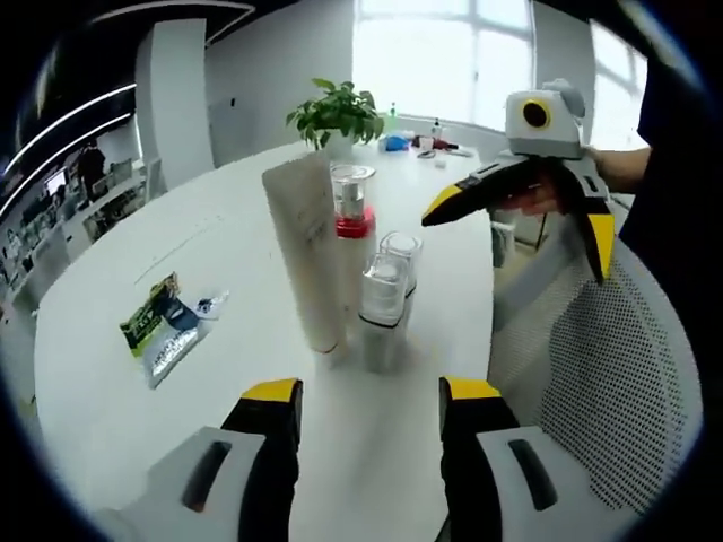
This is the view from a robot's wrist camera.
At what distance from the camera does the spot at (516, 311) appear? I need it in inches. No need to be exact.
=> Looks like 10 inches.
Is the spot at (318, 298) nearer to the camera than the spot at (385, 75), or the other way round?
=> The spot at (318, 298) is in front.
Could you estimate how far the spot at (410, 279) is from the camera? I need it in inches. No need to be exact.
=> Approximately 7 inches.
